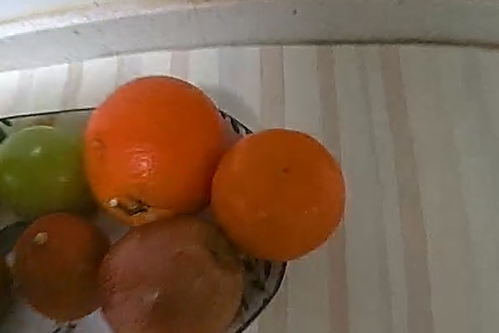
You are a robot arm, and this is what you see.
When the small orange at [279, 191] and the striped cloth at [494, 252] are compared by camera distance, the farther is the striped cloth.
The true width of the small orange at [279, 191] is 6.1 centimetres.
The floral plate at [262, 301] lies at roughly 26.4 centimetres from the camera.
